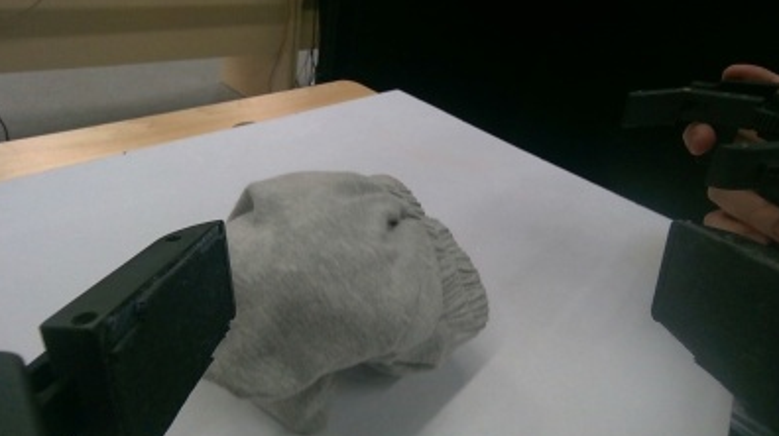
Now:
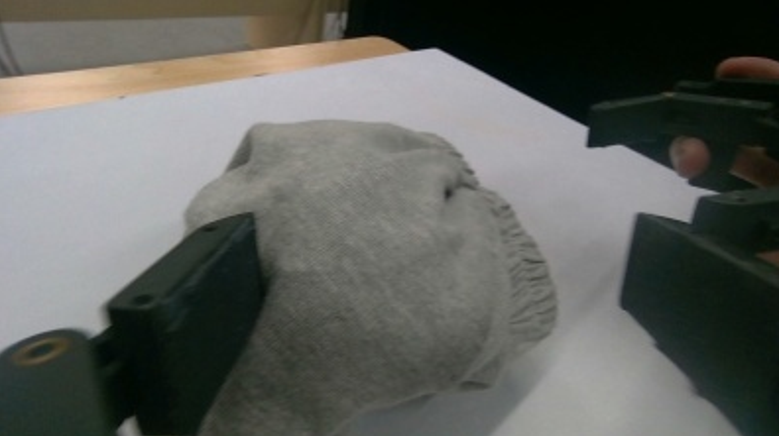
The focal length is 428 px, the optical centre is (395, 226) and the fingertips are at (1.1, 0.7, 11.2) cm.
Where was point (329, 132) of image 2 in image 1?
[305, 186]
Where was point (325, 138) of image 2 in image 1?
[302, 191]
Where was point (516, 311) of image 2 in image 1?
[453, 309]
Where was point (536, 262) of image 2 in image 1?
[468, 271]
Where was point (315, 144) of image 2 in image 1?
[296, 196]
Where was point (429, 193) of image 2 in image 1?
[374, 224]
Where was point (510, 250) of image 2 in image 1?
[446, 263]
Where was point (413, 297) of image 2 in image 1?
[363, 289]
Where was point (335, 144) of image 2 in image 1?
[309, 195]
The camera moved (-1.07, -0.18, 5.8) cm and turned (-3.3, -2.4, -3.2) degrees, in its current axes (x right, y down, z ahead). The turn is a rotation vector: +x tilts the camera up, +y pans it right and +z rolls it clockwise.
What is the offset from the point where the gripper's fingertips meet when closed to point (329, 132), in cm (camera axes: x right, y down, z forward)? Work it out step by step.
In image 1: (305, 186)
Lens distortion: small
With the camera's turn undone = (305, 186) rotated by (3.3, 2.4, 3.2) degrees = (326, 157)
Shift in y = 157 - 132 = 25 px
Pixels from centre = 157 - 226 = -69 px
Depth = (focal length * move down - pixels from centre * move ahead) / shift = (428 * (-0.18) - (-69) * 5.8) / 25 = (-77.04 - (-400.2)) / 25 = 323.16 / 25 = 12.9 cm
Right of the camera = (x - centre x) * depth / focal length = (329 - 395) * 12.9 / 428 = -2.0 cm
Down from the camera = (y - centre y) * depth / focal length = (132 - 226) * 12.9 / 428 = -2.8 cm
Offset = (right, down, depth) - fingertips = (-2.0, -2.8, 12.9) - (1.1, 0.7, 11.2) = (-3.1, -3.5, 1.7) cm
Between the fingers? no
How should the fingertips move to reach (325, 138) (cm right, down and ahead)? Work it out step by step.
In image 1: (302, 191)
Lens distortion: small
With the camera's turn undone = (302, 191) rotated by (3.3, 2.4, 3.2) degrees = (323, 162)
Shift in y = 162 - 138 = 24 px
Pixels from centre = 162 - 226 = -64 px
Depth = (focal length * move down - pixels from centre * move ahead) / shift = (428 * (-0.18) - (-64) * 5.8) / 24 = (-77.04 - (-371.2)) / 24 = 294.16 / 24 = 12.3 cm
Right of the camera = (x - centre x) * depth / focal length = (325 - 395) * 12.3 / 428 = -2.0 cm
Down from the camera = (y - centre y) * depth / focal length = (138 - 226) * 12.3 / 428 = -2.5 cm
Offset = (right, down, depth) - fingertips = (-2.0, -2.5, 12.3) - (1.1, 0.7, 11.2) = (-3.1, -3.2, 1.1) cm
Between the fingers? no
